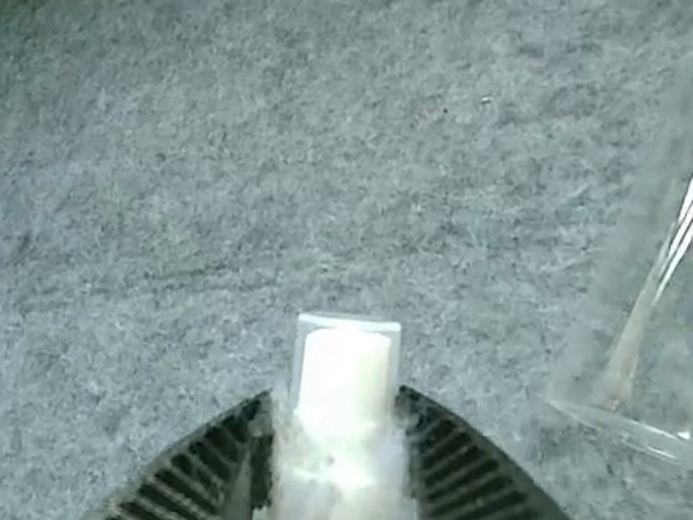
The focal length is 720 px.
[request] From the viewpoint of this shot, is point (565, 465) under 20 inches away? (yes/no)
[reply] Yes.
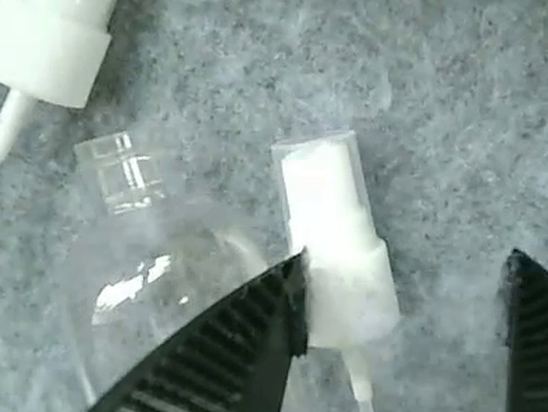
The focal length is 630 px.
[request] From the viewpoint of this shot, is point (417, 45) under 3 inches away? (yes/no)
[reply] No.
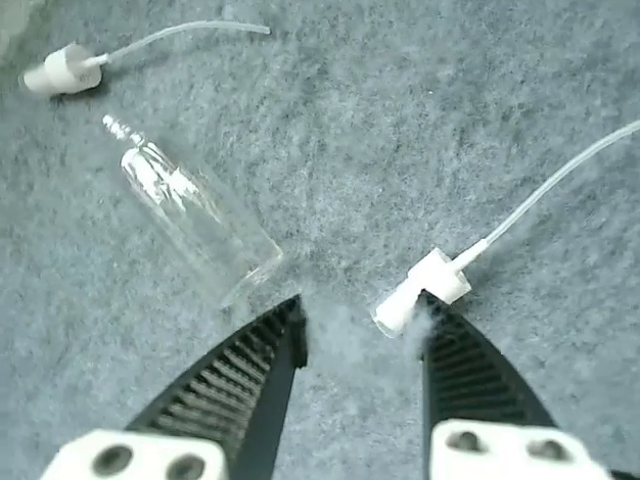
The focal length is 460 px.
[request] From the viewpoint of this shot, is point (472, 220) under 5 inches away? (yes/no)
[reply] No.
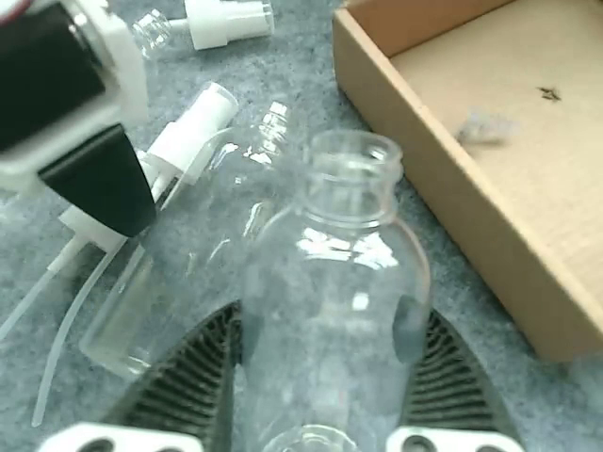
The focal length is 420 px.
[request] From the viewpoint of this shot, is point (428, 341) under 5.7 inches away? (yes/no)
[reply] Yes.
